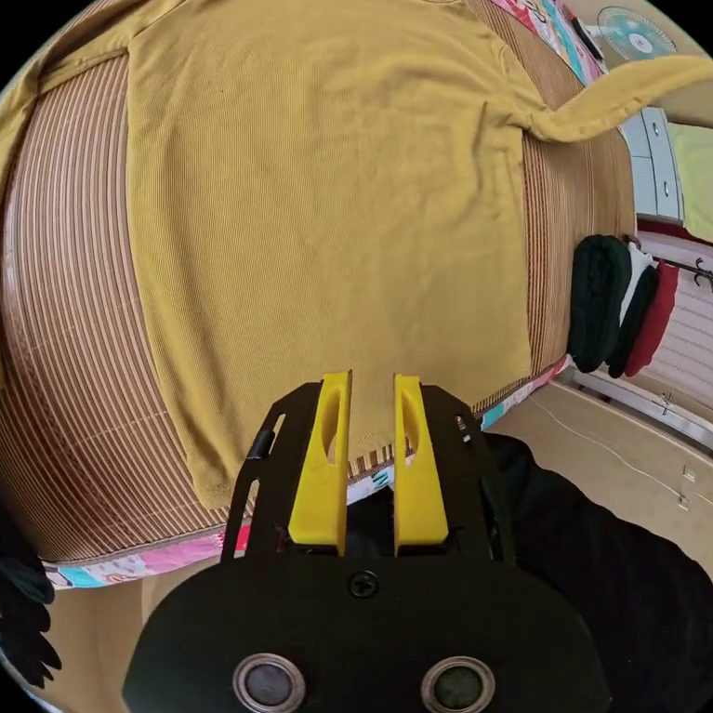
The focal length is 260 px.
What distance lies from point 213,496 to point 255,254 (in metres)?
0.247

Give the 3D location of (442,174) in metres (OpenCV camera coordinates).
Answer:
(0.104, -0.234, 0.278)

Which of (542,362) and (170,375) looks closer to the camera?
(170,375)

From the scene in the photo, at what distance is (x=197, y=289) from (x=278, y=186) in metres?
0.116

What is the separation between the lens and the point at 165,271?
182 millimetres

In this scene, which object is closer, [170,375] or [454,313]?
[170,375]

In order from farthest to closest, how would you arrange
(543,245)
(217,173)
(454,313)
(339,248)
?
(543,245) > (454,313) > (339,248) > (217,173)

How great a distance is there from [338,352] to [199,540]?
32.1 cm

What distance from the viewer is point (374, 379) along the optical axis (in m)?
0.306

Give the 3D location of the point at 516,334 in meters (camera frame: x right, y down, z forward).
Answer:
(0.295, -0.047, 0.429)

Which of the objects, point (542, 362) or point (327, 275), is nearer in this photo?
point (327, 275)

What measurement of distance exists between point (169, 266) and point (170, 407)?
126 mm

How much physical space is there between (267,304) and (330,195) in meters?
0.122

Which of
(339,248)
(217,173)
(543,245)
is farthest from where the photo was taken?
(543,245)

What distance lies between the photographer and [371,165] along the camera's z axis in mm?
239

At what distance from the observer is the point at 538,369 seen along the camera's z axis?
53.3cm

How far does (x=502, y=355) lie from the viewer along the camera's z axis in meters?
0.419

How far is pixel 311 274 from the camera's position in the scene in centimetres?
24.6

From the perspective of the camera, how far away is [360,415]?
0.307 metres

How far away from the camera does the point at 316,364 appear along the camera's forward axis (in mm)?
269

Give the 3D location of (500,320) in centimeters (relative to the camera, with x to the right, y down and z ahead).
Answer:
(24.0, -6.5, 39.6)

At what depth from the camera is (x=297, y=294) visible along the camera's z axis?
244 millimetres

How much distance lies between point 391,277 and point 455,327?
0.125 m
